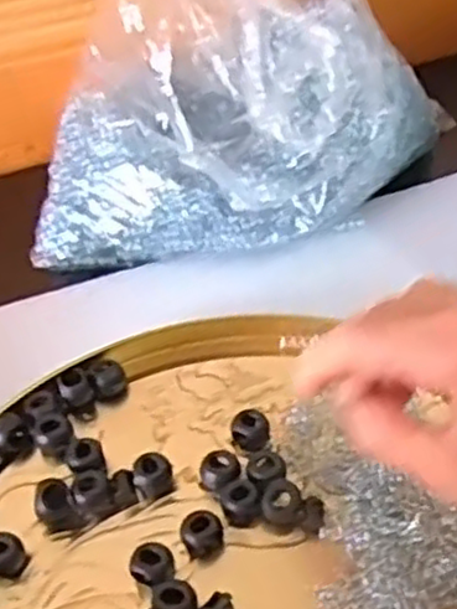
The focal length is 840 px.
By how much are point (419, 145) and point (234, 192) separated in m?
0.134

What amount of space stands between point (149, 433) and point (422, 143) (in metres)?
0.251

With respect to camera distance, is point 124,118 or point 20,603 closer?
point 20,603

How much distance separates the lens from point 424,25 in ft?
1.939

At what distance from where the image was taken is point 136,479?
14.17 inches

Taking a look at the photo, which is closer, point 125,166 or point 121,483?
point 121,483

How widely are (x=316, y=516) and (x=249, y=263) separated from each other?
181 millimetres

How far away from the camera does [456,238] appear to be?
0.473 meters

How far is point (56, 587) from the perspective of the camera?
0.335 meters

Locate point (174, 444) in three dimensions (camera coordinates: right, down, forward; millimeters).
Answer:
(-25, 64, 380)

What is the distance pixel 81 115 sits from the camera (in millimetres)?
476

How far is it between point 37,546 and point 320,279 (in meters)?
0.217

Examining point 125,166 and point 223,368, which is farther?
point 125,166

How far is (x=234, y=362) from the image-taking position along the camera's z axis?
0.415m

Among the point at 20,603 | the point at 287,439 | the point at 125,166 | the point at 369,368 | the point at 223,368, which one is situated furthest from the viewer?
the point at 125,166

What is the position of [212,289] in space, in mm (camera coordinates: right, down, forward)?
(-9, -8, 478)

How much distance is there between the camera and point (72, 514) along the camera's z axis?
356 millimetres

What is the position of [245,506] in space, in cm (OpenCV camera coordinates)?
(0.7, 8.4, 34.3)

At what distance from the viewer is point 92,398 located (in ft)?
1.297

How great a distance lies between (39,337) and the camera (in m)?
0.445

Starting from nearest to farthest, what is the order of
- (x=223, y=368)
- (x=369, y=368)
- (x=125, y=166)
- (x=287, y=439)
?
(x=369, y=368)
(x=287, y=439)
(x=223, y=368)
(x=125, y=166)

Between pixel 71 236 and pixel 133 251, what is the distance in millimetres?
33

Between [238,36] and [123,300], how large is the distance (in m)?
0.148
